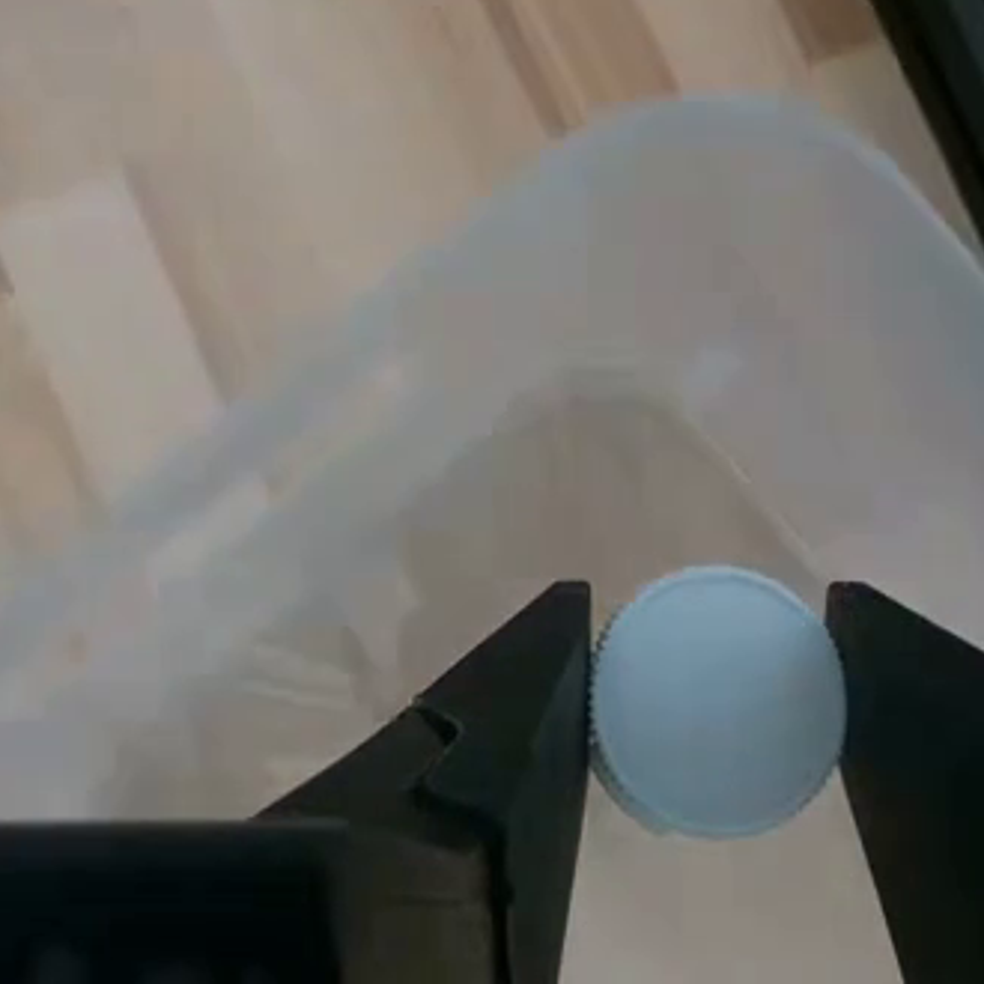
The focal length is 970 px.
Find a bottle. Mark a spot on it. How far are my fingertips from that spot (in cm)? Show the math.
Where the fingertips would meet: at (724, 621), depth ≈ 10.9 cm
Bottle: at (717, 699), depth ≈ 9.4 cm
Forward = object depth - fingertip depth = 9.4 - 10.9 = -1.5 cm
Right of the fingertips ≈ -0.2 cm
Down from the fingertips ≈ 0.5 cm
Straight-line distance = √(forward² + right² + down²) = √((-1.5)² + (-0.2)² + 0.5²) = 1.6 cm
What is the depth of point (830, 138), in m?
0.175
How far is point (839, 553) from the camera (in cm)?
16.8
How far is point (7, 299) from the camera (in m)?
0.154
